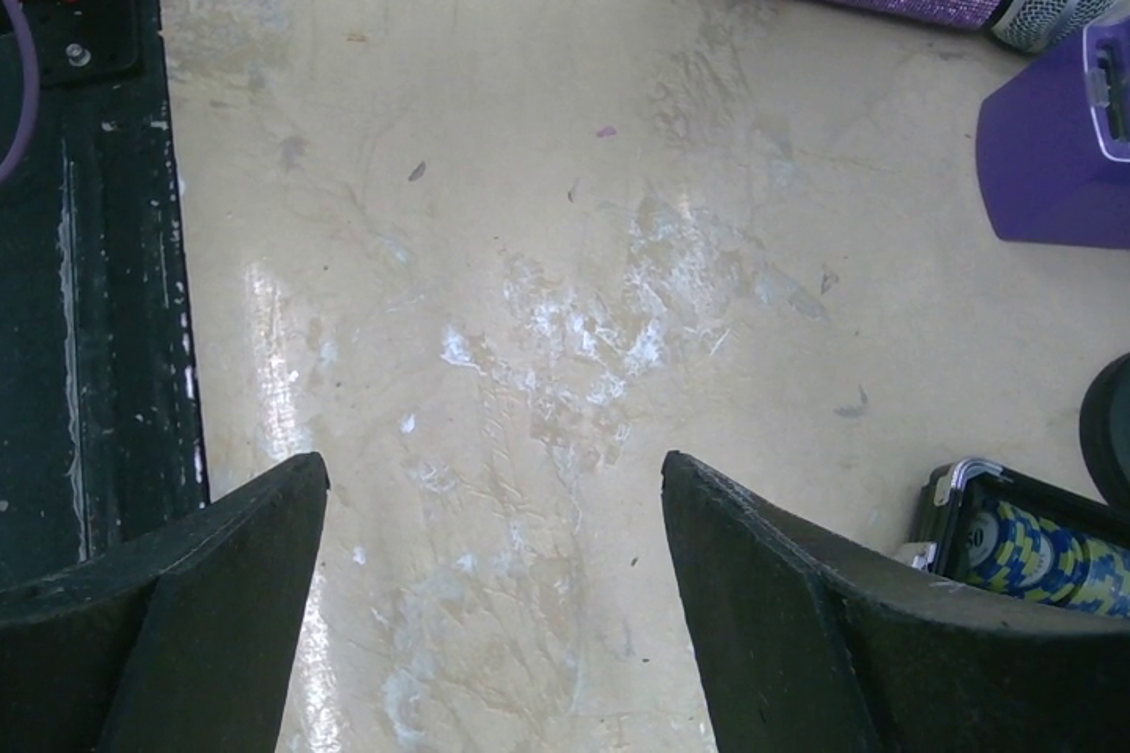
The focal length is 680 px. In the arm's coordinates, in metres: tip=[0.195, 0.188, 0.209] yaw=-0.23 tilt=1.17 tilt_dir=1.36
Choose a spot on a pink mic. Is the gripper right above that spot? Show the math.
Pink mic: pixel (1024, 35)
Where the gripper would land: (507, 578)
Offset right in the image ≈ 0.294 m
Offset up in the image ≈ 0.289 m
Image right, in the arm's axes = (cos(yaw), sin(yaw)) = (cos(-0.23), sin(-0.23)) = (0.974, -0.228)
Image up, in the arm's axes = (-sin(yaw), cos(yaw)) = (0.228, 0.974)
Move = offset right × image right + offset up × image up = 0.294 × (0.974, -0.228) + 0.289 × (0.228, 0.974) = (0.352, 0.214) m
Goal = tip + move = (0.195, 0.188) + (0.352, 0.214) = (0.547, 0.402) m
Distance to move = √(0.352² + 0.214²) = 0.412 m
Lined up (within 0.02 m)? 0.412 ≥ 0.02, so no
